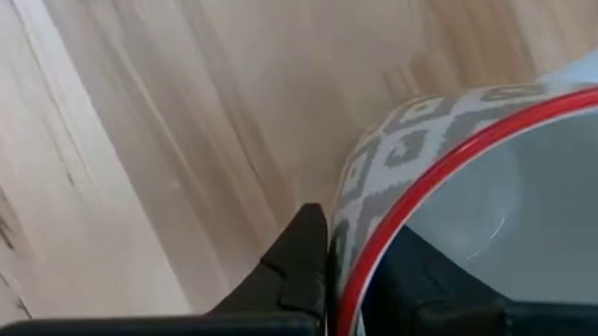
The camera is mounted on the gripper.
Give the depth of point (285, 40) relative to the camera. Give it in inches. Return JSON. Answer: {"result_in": 6.8}
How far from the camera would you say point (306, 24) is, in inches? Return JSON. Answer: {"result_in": 6.8}
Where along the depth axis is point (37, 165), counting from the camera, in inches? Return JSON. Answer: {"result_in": 6.7}
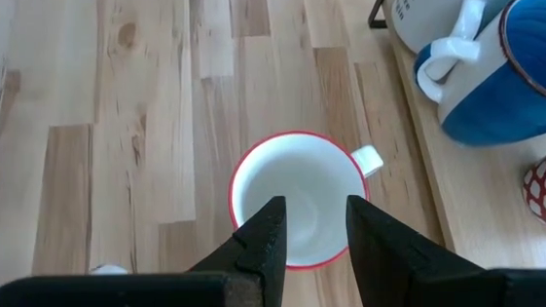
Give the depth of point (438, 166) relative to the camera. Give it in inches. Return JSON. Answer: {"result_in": 10.4}
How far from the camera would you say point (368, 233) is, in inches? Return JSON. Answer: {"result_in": 3.2}
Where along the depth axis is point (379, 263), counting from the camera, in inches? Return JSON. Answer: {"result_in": 2.9}
